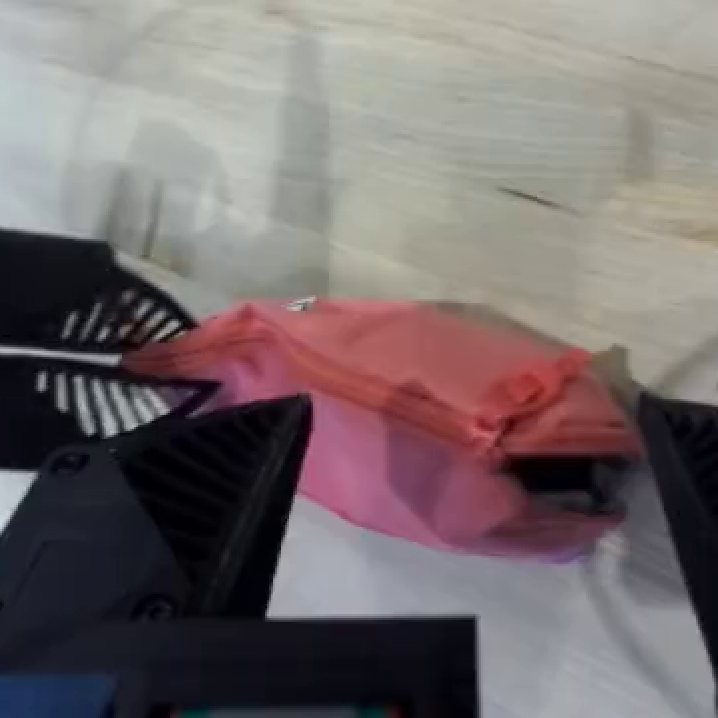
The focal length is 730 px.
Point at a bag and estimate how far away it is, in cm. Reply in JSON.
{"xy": [471, 429], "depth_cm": 23.7}
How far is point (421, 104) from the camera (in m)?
0.341
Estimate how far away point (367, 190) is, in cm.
35.3
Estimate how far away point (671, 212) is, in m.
0.295
